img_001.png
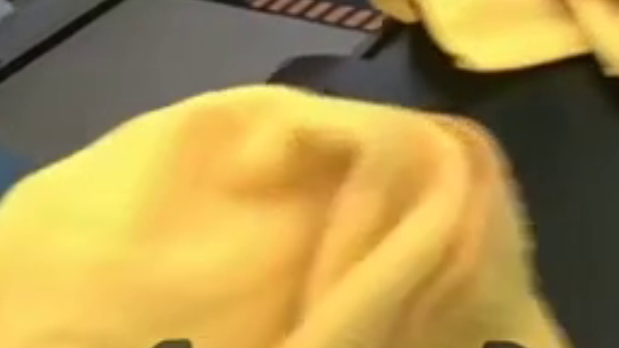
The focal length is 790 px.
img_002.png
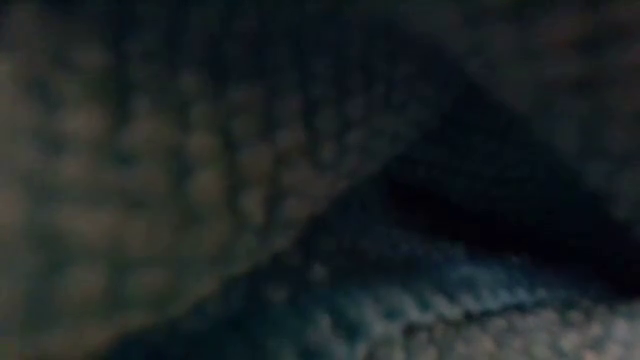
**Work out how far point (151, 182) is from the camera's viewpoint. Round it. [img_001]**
Approximately 14 cm.

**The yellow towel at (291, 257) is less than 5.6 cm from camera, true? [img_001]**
No.

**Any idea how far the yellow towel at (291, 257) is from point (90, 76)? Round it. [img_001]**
Close to 202 cm.

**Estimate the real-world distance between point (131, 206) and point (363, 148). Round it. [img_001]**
They're about 4 cm apart.

